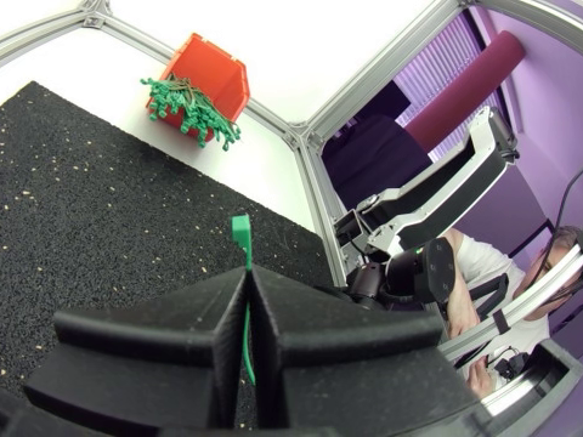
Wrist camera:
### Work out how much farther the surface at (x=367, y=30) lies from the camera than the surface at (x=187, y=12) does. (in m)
0.112 meters

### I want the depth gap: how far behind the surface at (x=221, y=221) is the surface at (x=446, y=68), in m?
2.011 meters

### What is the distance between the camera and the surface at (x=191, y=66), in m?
0.501 meters

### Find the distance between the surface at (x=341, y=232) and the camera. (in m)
0.538 meters

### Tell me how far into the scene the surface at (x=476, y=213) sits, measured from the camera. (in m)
2.782 meters

